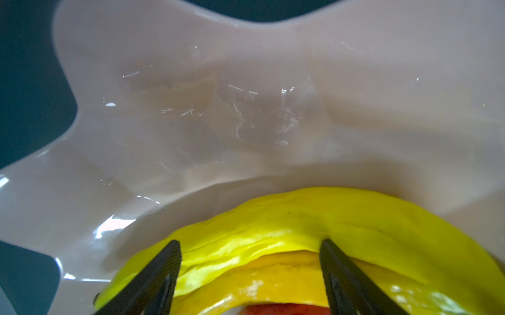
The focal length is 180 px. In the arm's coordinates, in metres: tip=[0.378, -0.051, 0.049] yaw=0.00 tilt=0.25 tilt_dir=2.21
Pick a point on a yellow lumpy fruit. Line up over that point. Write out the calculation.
Yellow lumpy fruit: at (290, 212)
Where the gripper would land: (253, 241)
Gap right in the image ≈ 0.021 m
Gap up in the image ≈ 0.015 m
Image right, in the arm's axes = (cos(yaw), sin(yaw)) = (cos(0.00), sin(0.00)) = (1.000, 0.000)
Image up, in the arm's axes = (-sin(yaw), cos(yaw)) = (0.000, 1.000)
Move = gap right · image right + gap up · image up = 0.021 · (1.000, 0.000) + 0.015 · (0.000, 1.000) = (0.021, 0.015) m
New position = tip + move = (0.378, -0.051) + (0.021, 0.015) = (0.399, -0.036) m
Distance to move = √(0.021² + 0.015²) = 0.026 m
Lined up to begin with (within 0.02 m)? 0.026 ≥ 0.02, so no
